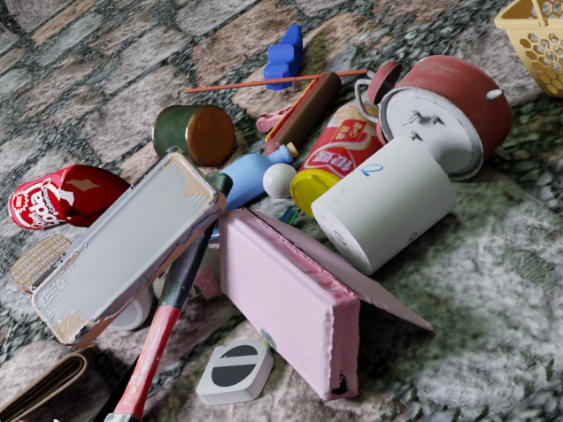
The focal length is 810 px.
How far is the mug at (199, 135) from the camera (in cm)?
109.4
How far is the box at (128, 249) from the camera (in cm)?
82.8
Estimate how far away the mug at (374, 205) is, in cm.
74.8
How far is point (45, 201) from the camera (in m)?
1.180
